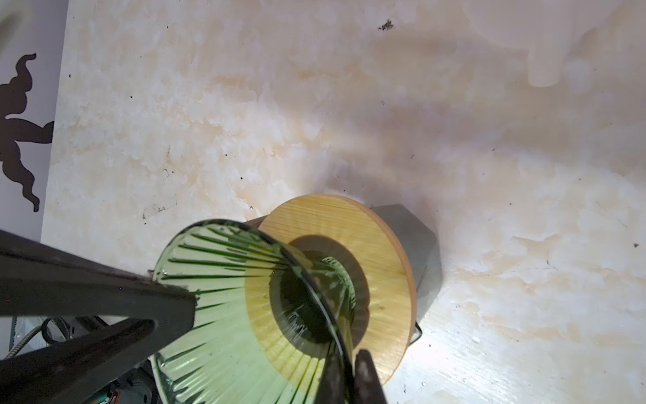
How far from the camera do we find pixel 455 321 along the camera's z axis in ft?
0.720

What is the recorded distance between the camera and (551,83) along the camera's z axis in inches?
7.29

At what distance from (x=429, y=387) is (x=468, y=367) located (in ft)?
0.119

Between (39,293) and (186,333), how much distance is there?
55mm

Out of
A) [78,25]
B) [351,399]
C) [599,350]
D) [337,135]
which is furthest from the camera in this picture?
[78,25]

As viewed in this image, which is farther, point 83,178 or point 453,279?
point 83,178

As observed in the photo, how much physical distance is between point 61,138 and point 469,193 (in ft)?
2.005

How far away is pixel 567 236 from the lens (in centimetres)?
18.3

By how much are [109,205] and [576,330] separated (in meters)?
0.543

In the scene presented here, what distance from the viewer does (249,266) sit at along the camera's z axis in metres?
0.147

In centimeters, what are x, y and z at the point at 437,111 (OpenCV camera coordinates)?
(9.0, -6.6, 22.3)

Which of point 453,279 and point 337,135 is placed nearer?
point 453,279

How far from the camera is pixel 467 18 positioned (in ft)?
0.690

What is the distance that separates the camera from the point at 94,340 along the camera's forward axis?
4.88 inches

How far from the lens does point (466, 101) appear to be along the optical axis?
0.697 ft

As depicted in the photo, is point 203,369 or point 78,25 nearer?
point 203,369

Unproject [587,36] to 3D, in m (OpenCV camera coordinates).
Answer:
(0.172, -0.101, 0.175)

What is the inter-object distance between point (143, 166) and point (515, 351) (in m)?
0.445

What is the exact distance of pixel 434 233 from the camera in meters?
0.226

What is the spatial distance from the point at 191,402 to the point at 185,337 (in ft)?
0.081

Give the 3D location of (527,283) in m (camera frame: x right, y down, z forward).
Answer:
(0.144, 0.054, 0.195)

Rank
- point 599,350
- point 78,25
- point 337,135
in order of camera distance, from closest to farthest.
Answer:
point 599,350
point 337,135
point 78,25

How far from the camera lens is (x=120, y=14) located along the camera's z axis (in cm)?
42.6
